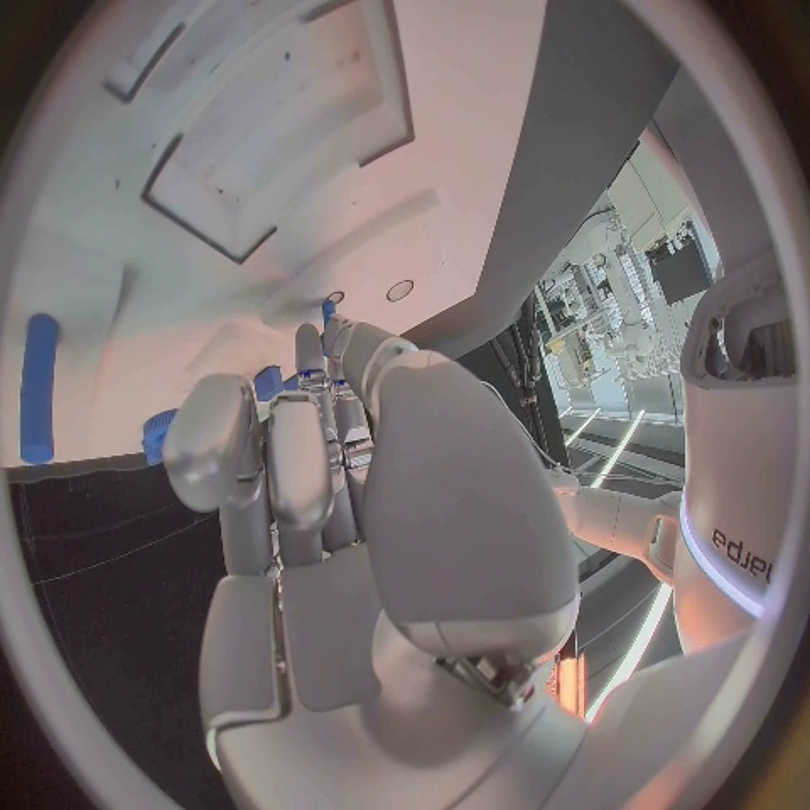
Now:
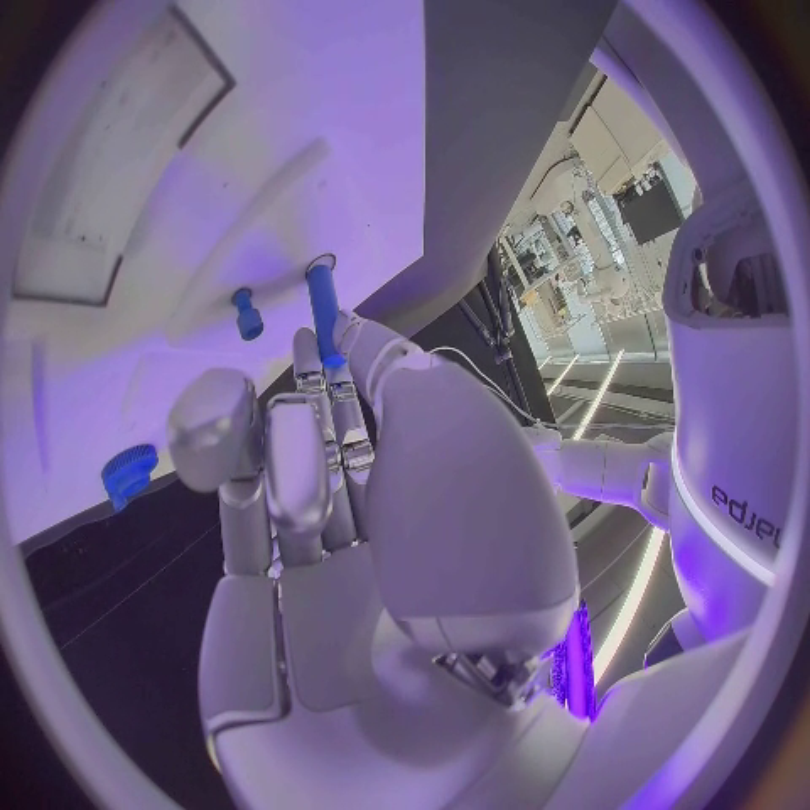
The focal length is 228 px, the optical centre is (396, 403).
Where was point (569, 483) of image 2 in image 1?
[582, 528]
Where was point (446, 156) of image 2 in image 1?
[511, 217]
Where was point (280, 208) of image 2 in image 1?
[388, 235]
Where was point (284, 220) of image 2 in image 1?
[387, 245]
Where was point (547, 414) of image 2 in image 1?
[564, 462]
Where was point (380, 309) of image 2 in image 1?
[427, 335]
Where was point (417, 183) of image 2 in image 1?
[486, 235]
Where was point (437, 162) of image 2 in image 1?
[504, 221]
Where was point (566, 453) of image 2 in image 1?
[581, 498]
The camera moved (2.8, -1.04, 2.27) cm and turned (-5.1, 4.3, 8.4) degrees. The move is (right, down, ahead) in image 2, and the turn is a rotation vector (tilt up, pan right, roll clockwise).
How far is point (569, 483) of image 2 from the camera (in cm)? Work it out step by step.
In image 1: (582, 528)
Lens distortion: too large to triangulate
Depth: about 34.0 cm
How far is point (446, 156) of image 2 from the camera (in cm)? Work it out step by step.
In image 1: (511, 217)
Lens distortion: too large to triangulate
Depth: about 11.2 cm
